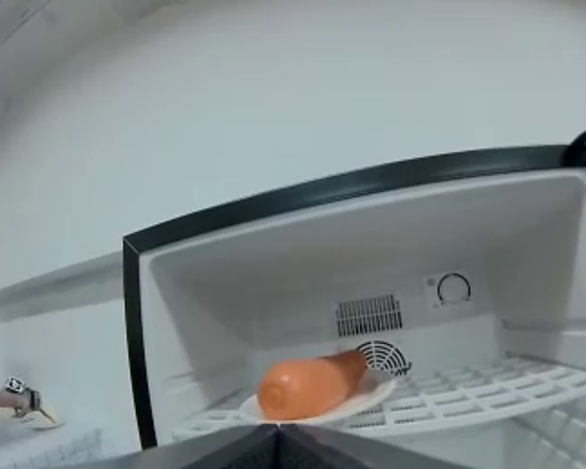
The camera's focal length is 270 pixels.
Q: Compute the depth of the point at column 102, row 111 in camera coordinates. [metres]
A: 1.289 metres
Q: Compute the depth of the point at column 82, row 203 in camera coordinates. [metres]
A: 1.110 metres
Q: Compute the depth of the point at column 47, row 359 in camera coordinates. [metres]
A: 1.032 metres
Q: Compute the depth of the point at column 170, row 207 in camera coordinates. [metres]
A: 0.973 metres
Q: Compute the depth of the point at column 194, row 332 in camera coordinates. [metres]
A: 0.253 metres
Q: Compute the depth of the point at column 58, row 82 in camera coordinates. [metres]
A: 1.590 metres
